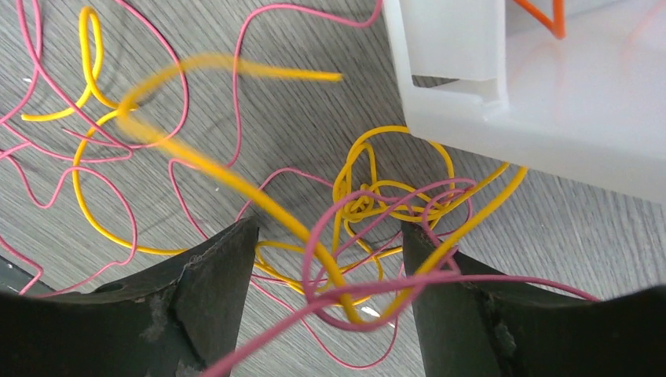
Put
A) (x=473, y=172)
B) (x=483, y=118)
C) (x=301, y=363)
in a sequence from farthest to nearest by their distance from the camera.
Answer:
(x=301, y=363)
(x=473, y=172)
(x=483, y=118)

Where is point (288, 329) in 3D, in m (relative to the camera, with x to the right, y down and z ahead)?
(-0.027, 0.083, 0.201)

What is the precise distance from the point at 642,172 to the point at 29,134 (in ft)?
0.62

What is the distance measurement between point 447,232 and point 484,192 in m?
0.02

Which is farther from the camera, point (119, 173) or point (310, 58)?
point (119, 173)

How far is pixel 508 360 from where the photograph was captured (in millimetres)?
63

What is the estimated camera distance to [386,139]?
0.416ft

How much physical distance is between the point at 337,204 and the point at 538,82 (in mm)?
78

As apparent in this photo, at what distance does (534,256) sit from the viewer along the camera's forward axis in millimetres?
155

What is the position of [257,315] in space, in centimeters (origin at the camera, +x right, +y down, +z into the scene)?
(-4.4, 7.2, 19.4)

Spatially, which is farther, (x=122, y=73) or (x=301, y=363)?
(x=301, y=363)

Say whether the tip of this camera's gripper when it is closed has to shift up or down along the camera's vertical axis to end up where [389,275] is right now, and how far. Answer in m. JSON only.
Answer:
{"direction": "down", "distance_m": 0.026}

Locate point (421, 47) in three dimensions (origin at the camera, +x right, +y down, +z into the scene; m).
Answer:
(0.018, -0.030, 0.072)

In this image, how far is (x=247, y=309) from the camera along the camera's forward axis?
0.19 meters

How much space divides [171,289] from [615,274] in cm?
18.9

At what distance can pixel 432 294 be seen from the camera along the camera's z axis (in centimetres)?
10.4

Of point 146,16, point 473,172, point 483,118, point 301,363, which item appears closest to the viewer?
point 483,118

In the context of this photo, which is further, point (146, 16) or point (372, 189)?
point (372, 189)

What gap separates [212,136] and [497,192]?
115 mm

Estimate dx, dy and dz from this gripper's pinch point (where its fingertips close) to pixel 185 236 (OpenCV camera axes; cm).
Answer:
(-6.9, 0.6, 1.3)

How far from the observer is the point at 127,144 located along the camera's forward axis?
0.443ft

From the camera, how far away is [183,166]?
0.14 metres

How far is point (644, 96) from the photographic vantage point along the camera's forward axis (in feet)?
0.20

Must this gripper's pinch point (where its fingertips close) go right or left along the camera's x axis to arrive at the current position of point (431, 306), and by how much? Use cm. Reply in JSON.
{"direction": "right", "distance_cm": 3.3}

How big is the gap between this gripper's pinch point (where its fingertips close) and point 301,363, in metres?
0.12

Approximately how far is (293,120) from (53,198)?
0.12 m

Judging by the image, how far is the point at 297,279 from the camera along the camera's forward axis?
0.572ft
